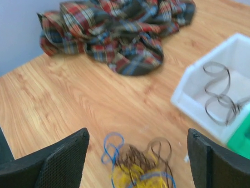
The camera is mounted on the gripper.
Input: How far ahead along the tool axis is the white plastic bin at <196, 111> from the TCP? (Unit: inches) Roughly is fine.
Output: 5 inches ahead.
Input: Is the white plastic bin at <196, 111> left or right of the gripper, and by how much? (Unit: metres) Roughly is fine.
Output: I'd say 0.09 metres to the right.
